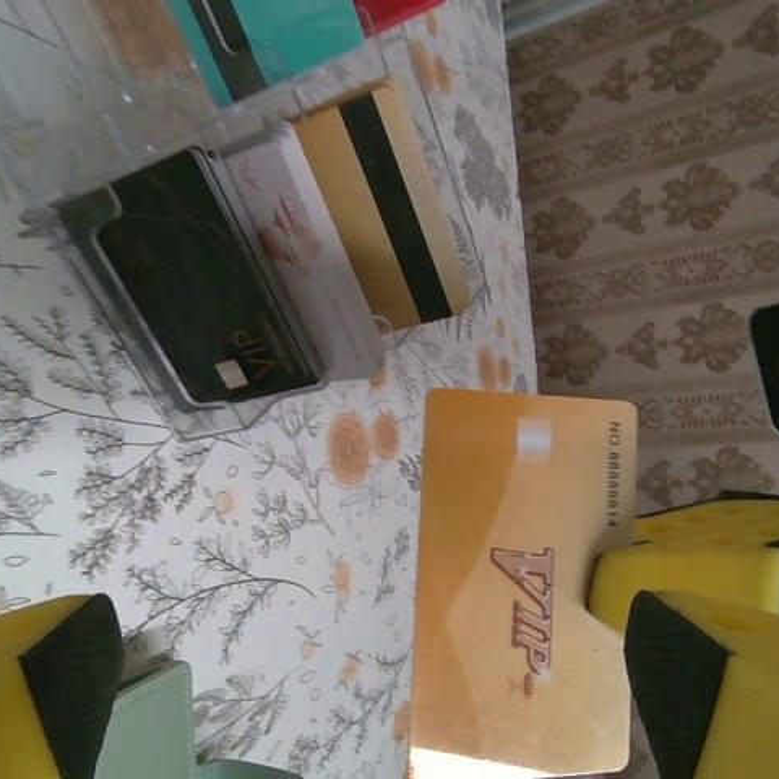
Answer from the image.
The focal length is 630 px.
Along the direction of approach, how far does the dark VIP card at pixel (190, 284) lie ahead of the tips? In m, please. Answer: I'd say 0.138 m.
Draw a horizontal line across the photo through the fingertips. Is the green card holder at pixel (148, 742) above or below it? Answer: In the photo, the green card holder at pixel (148, 742) is below the fingertips.
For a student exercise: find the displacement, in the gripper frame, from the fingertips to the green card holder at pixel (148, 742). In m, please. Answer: Move the gripper 0.071 m left, 0.120 m down and 0.064 m forward.
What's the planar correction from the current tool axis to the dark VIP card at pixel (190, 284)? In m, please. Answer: 0.060 m left and 0.011 m up, then it's aligned.
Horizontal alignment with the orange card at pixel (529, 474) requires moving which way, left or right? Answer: Right, as far as I can tell.
